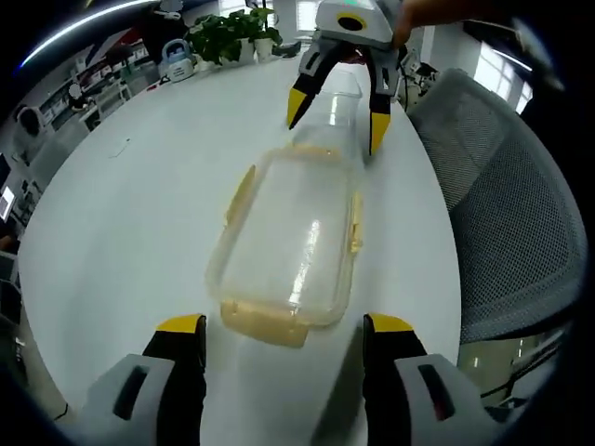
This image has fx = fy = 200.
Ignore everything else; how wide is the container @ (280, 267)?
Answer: In reality, the container @ (280, 267) is 4.5 inches wide.
